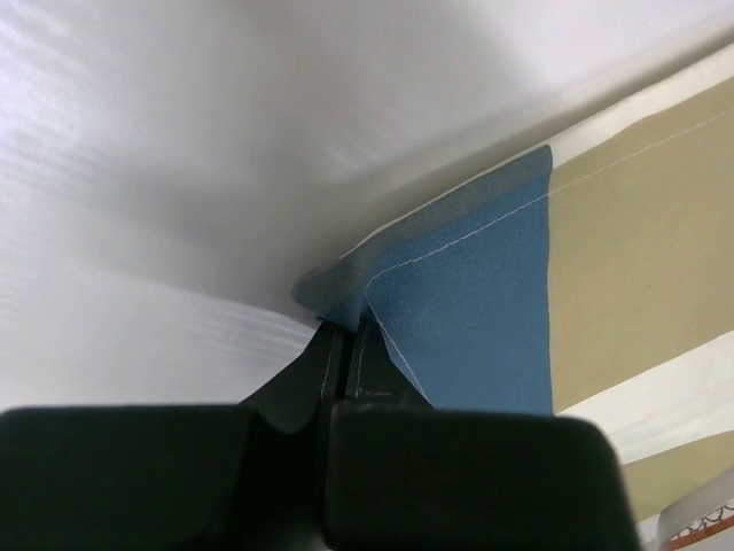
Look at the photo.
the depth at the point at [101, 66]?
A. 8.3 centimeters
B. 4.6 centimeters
A. 8.3 centimeters
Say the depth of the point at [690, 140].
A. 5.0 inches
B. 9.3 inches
A. 5.0 inches
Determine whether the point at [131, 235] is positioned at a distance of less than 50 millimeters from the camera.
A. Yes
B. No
B. No
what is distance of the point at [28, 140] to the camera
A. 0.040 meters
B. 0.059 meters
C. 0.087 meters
C. 0.087 meters
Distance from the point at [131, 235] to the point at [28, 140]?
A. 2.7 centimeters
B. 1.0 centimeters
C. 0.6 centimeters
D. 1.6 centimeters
A. 2.7 centimeters
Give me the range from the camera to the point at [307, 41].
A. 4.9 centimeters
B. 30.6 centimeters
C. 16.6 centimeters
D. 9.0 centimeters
D. 9.0 centimeters
